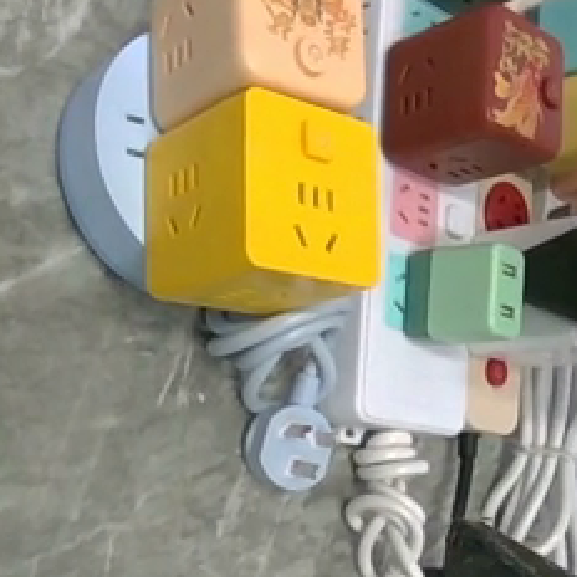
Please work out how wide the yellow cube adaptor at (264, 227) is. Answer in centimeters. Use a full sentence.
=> To grasp the yellow cube adaptor at (264, 227), the gripper must open about 7.9 cm.
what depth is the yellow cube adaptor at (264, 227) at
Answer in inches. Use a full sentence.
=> Relative to the camera, the yellow cube adaptor at (264, 227) sits at a depth of 12.0 in.
